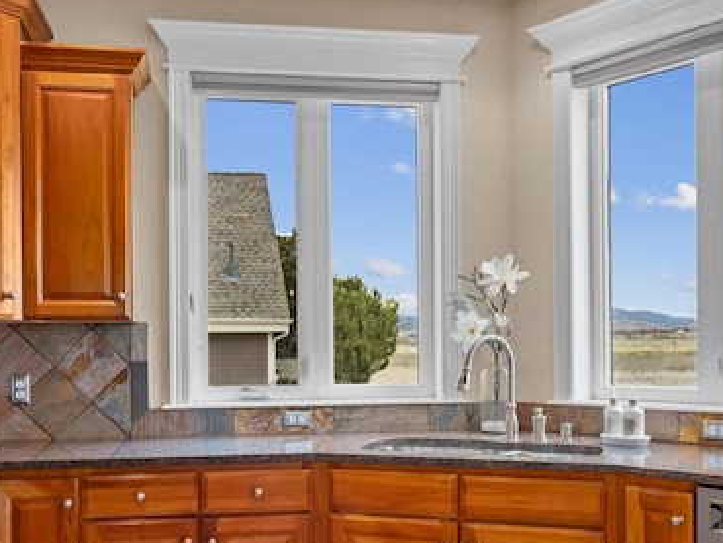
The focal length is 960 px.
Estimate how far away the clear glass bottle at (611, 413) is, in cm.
319.6
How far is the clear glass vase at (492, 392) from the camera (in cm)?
382.6
